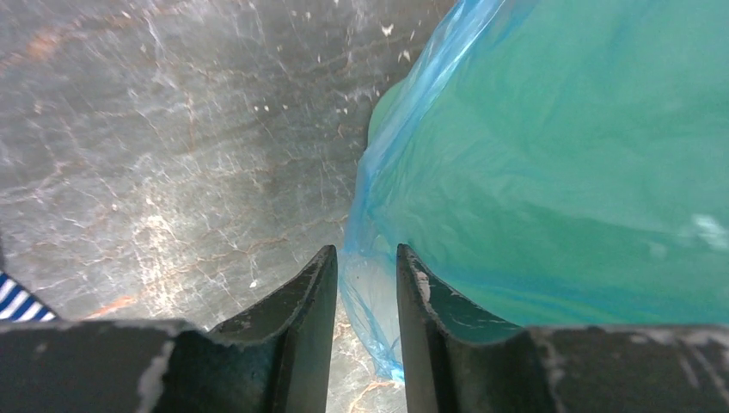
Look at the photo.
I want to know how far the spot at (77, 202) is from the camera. Around 24 cm
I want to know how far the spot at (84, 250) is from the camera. Around 24 cm
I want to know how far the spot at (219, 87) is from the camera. Around 26 cm
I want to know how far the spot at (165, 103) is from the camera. Around 25 cm
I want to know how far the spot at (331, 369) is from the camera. Around 31 cm
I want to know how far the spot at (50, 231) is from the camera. Around 23 cm
